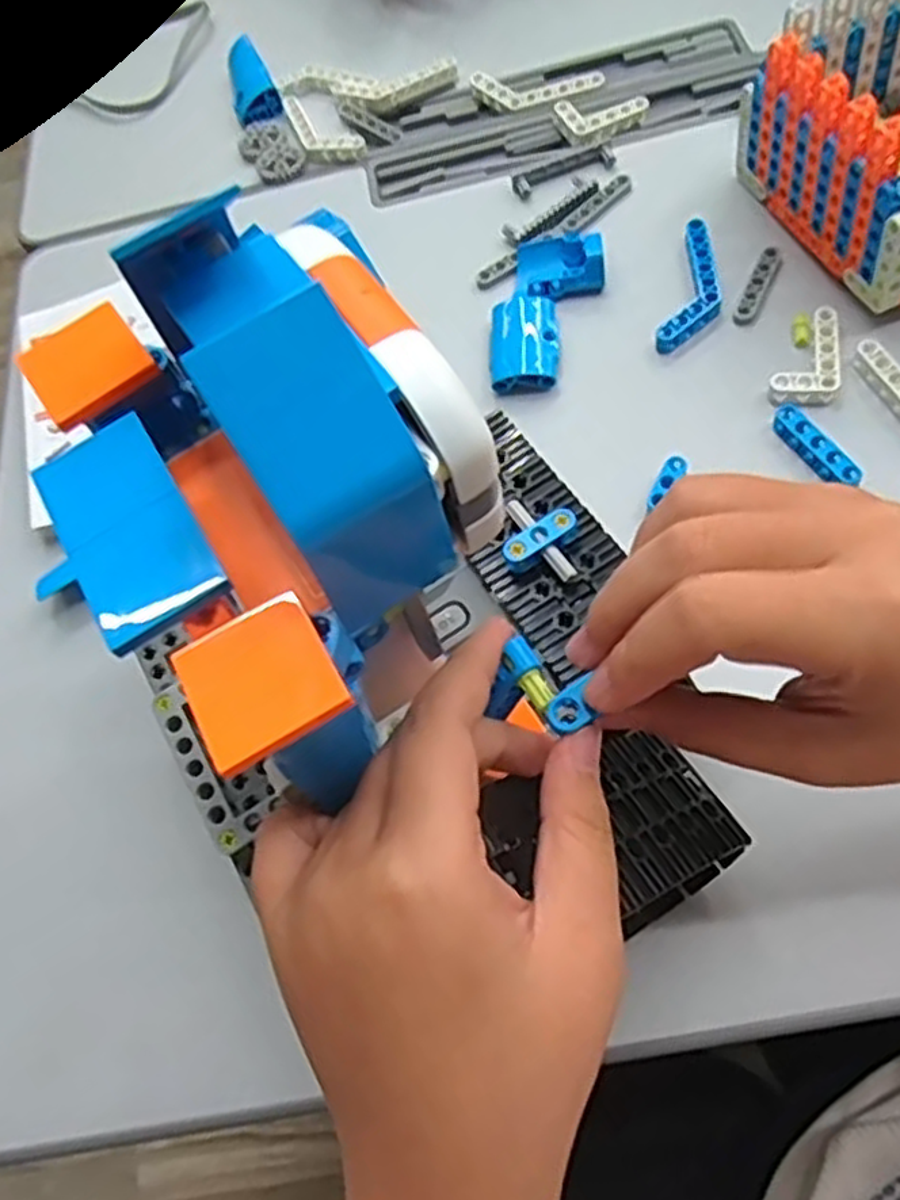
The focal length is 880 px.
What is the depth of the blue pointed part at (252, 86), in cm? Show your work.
Endpoints: (240, 35), (266, 120)
Real size ≈ 5.9 cm
Apparent size = √((266 - 240)² + (120 - 35)²) = 89 px
Distance from the camera = focal length × real size / apparent size = 880 × 5.9 / 89 = 58.3 cm
